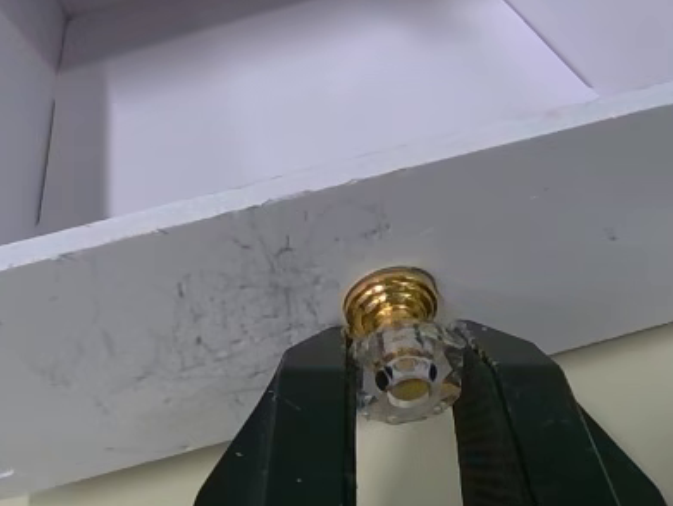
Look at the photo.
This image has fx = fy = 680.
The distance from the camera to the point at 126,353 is 9.3 centimetres.
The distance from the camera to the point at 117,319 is 8.8 centimetres.
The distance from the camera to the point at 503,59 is 17.4 centimetres.
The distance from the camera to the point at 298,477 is 6.3 centimetres.
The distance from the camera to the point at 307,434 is 6.8 centimetres.
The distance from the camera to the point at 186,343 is 9.4 centimetres.
